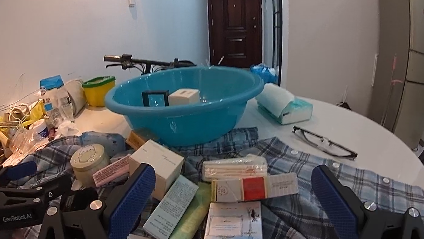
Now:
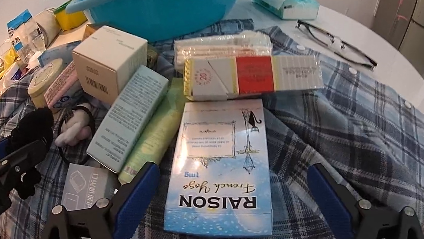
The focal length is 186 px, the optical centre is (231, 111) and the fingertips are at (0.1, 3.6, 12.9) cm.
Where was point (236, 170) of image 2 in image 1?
out of view
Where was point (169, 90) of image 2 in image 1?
[198, 192]
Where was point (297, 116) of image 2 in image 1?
[285, 209]
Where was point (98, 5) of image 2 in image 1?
[136, 115]
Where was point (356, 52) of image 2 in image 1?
[340, 148]
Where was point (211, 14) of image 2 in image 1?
[225, 126]
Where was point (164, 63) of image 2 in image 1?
[190, 168]
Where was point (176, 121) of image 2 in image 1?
[203, 213]
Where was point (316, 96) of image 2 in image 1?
[299, 194]
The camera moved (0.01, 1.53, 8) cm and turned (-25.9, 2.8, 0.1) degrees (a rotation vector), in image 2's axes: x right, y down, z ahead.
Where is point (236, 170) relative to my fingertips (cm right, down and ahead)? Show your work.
In image 1: out of view, so can't triangulate
Estimated depth ≈ 9.5 cm
Right of the camera = (x - centre x) · depth / focal length = (236 - 231) · 9.5 / 186 = 0.3 cm
Down from the camera = (y - centre y) · depth / focal length = (170 - 111) · 9.5 / 186 = 3.0 cm
From the fingertips = (right, down, depth) - fingertips = (0.3, 3.0, 9.5) - (0.1, 3.6, 12.9) = (0.2, -0.6, -3.4) cm
Between the fingers? maybe
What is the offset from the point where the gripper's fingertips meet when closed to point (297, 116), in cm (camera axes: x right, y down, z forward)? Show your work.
In image 1: (285, 209)
Lens distortion: too large to triangulate
Estimated depth ≈ 14.5 cm
Right of the camera ≈ 5.3 cm
Down from the camera ≈ 0.4 cm
From the fingertips = (right, down, depth) - fingertips = (5.3, 0.4, 14.5) - (0.1, 3.6, 12.9) = (5.2, -3.2, 1.6) cm
Between the fingers? no
